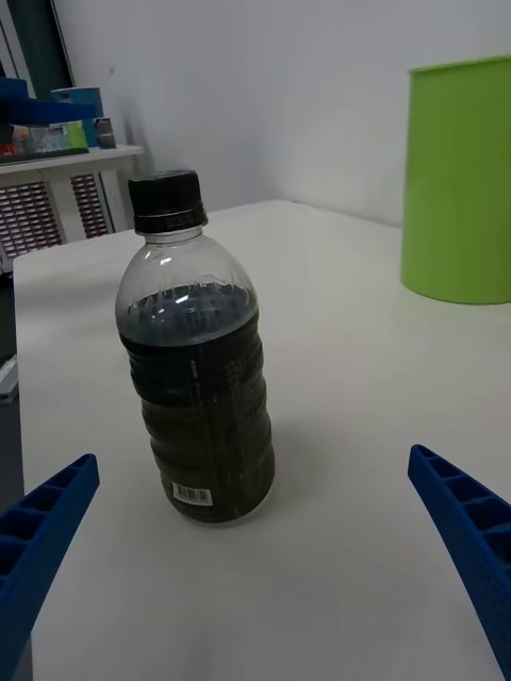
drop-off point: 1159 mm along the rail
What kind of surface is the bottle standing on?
A smooth white tabletop
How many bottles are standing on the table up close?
One
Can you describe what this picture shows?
A clear plastic bottle of dark liquid with a black cap stands on a white table between two blue gripper fingers, with a lime green container behind it.
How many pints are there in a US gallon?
Eight pints
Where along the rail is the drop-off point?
The drop-off point is at 1159 mm along the rail.
Distance of pixel [177, 457] from the lens? Give it in millimeters.
Estimated at 212 mm.
